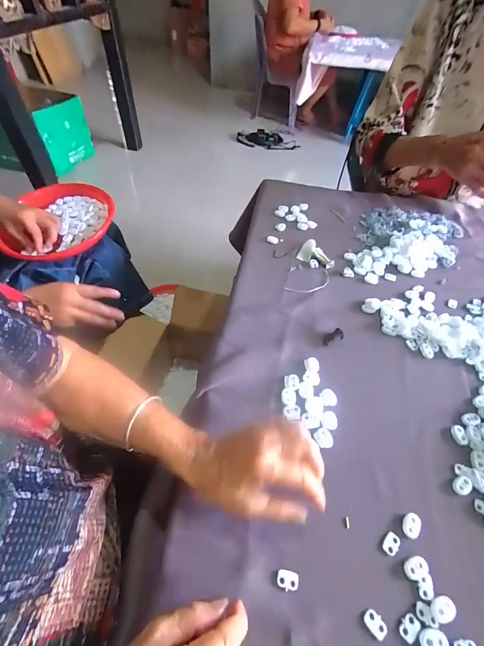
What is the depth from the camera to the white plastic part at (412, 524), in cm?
30.1
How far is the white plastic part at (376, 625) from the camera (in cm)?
25.5
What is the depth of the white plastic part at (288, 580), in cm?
27.1
